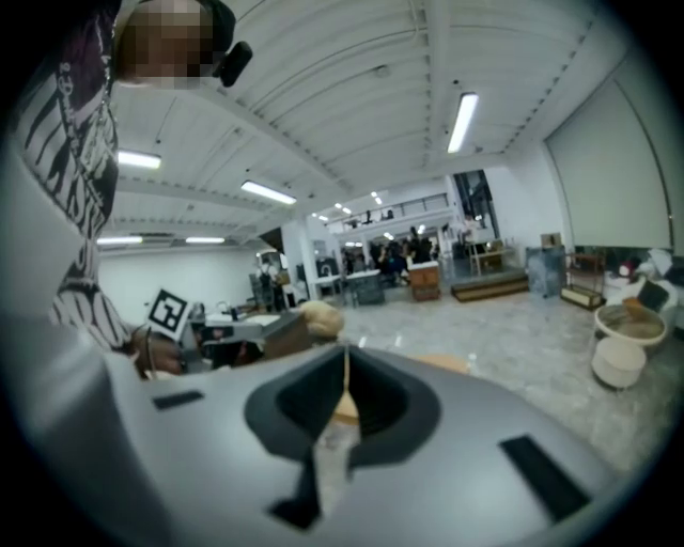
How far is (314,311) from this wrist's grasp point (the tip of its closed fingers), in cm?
193.7

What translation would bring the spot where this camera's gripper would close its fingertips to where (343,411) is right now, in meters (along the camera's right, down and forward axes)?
(-0.008, 0.614, 0.496)

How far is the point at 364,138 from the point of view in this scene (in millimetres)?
2005

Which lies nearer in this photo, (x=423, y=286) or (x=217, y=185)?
(x=217, y=185)

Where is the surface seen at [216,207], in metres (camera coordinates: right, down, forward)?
(-2.995, -1.409, 2.960)

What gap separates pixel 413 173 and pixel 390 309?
299.9 centimetres

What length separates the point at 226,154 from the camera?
5.270 feet

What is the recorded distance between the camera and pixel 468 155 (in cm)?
250.7

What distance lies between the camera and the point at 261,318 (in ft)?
4.521

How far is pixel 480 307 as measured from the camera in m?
2.158

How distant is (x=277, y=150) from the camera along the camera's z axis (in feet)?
6.176

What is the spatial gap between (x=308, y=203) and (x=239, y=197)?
5.671ft

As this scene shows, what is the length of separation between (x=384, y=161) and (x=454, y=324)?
307.8cm

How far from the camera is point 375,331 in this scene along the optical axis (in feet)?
7.657

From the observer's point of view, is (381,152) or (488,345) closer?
(488,345)

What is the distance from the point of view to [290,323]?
117.7 cm

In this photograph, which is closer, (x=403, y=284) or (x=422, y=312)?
(x=422, y=312)

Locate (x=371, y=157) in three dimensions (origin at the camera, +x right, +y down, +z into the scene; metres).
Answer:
(0.443, -2.015, 2.542)

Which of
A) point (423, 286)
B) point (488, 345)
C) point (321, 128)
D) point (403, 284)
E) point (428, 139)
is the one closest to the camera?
point (488, 345)

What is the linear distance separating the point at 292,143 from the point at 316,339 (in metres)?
2.617

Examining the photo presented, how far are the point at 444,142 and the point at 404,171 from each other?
1126 millimetres

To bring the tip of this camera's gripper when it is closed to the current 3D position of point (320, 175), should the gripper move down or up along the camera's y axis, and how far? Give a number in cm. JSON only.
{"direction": "up", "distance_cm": 166.9}

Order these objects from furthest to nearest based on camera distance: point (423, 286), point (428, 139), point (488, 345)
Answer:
point (423, 286), point (428, 139), point (488, 345)

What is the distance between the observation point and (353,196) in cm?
371.6

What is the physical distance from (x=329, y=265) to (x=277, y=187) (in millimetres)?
2321

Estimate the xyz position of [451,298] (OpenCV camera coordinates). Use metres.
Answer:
(2.142, 0.607, 2.920)

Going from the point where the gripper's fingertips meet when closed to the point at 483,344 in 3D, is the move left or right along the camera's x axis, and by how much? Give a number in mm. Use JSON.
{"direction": "right", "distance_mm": 1476}
